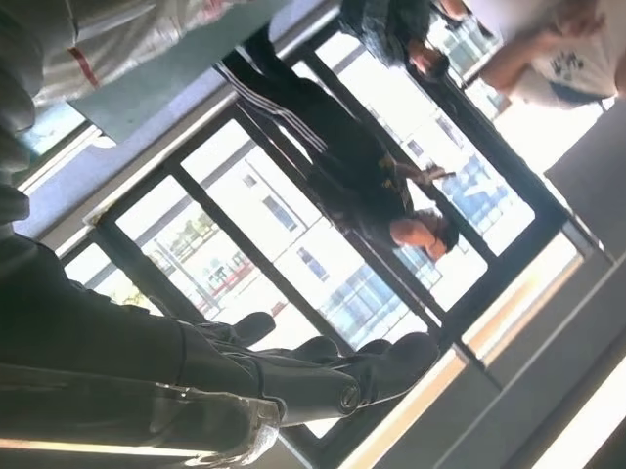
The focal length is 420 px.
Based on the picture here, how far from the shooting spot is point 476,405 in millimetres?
2417

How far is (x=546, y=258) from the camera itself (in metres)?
2.53

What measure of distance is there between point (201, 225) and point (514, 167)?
1.89 meters

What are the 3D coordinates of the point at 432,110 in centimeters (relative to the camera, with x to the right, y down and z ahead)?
(74.2, -76.7, 260.5)

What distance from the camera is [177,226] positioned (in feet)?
8.04

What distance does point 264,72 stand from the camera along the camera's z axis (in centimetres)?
191.2

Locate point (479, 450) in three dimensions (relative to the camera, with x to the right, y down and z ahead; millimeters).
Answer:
(958, 1246, 2375)

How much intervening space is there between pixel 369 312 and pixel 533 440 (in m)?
1.18

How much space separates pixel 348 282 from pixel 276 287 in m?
0.44

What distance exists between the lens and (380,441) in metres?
2.41

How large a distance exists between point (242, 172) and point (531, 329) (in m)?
1.95

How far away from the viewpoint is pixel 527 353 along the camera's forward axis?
2.44 meters

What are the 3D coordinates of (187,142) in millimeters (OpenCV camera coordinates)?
(-698, -513, 2352)

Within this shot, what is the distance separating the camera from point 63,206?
1978 mm

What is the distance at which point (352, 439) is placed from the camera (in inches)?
91.65

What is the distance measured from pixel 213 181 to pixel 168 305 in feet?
2.49

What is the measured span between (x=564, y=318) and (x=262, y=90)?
2.13m

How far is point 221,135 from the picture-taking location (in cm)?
248.9
